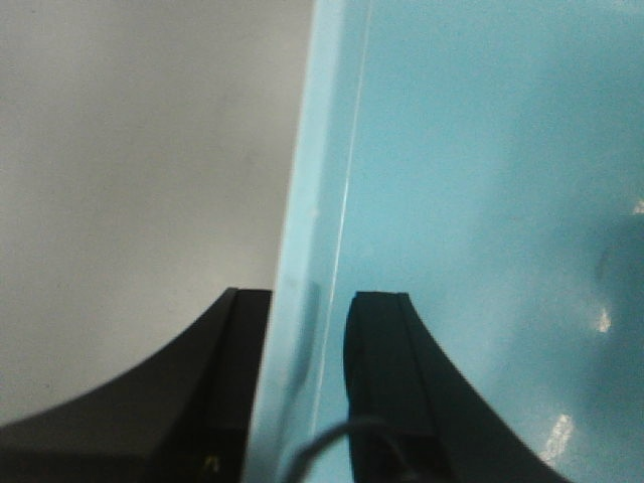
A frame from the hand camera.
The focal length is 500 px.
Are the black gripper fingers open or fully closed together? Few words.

Open, with a gap between

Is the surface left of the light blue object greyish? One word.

Yes

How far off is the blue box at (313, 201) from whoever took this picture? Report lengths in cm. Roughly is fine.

22 cm

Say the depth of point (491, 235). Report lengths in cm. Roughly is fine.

20 cm

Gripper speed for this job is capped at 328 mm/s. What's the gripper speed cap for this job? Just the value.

328 mm/s

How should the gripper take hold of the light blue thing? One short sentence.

Pinch its raised rim between the two fingers and close gently.

